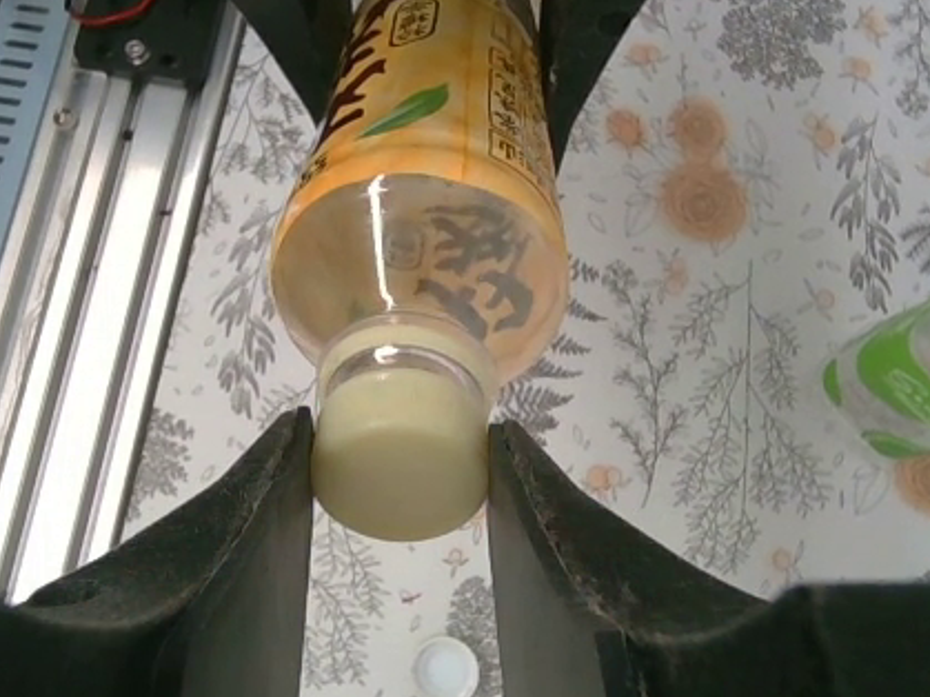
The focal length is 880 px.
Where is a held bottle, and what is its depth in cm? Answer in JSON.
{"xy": [425, 220], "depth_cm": 15.8}
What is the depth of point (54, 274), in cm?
43.7
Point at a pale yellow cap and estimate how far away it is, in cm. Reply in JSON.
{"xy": [400, 453], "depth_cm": 14.0}
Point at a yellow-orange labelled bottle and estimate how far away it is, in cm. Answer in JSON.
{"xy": [431, 132], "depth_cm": 16.4}
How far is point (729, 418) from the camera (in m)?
0.426
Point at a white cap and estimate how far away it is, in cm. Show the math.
Position in the image: (447, 673)
Endpoints: (413, 673), (478, 673)
Apparent size = 478 − 413 = 65 px
Physical size ≈ 2.9 cm
Distance = focal length × physical size ÷ apparent size = 880 × 2.9 ÷ 65 = 39.3 cm
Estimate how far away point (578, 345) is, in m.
0.433
